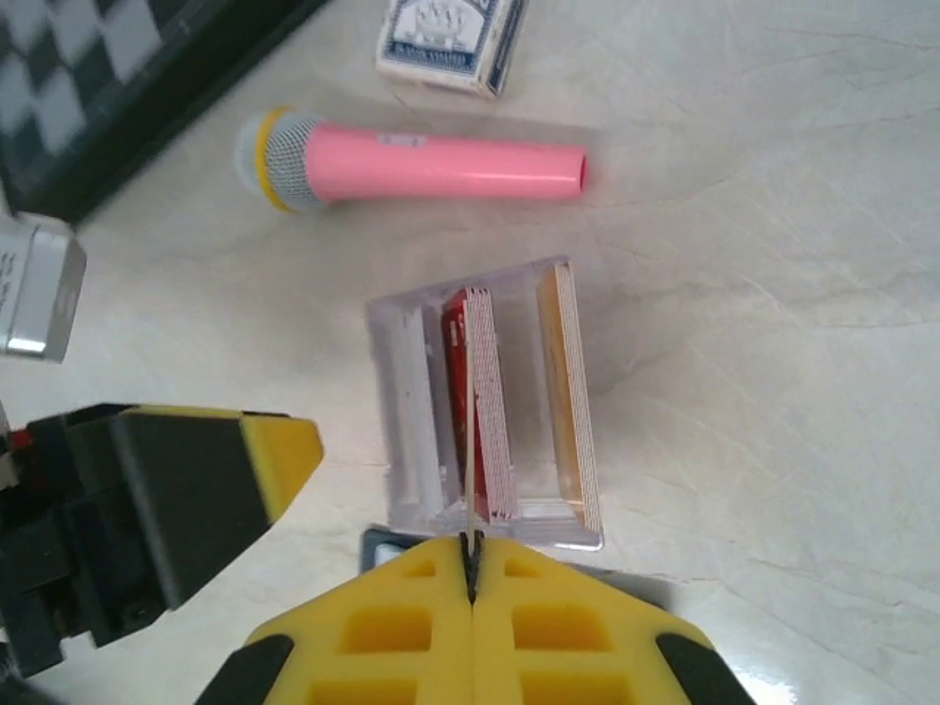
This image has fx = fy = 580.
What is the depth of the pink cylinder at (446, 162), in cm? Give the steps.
Real span ≈ 13.1 cm
Edges: (306, 162), (585, 162)
Span in pixels = 585 − 306 = 279 px
Distance = focal length × real span / span in pixels = 580 × 13.1 / 279 = 27.2 cm
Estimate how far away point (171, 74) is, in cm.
33.0
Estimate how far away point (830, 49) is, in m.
0.22
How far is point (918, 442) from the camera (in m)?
0.21
